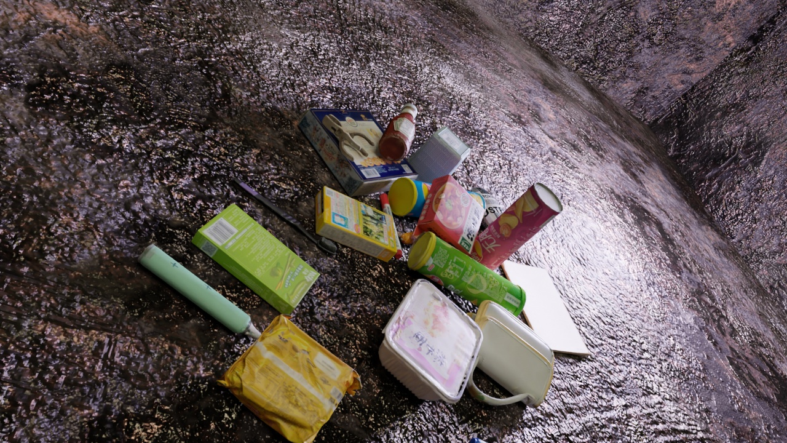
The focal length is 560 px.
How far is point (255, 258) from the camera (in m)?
0.733
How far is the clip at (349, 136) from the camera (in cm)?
100.2
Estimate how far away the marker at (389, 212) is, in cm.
99.4
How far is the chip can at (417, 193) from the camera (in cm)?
109.3
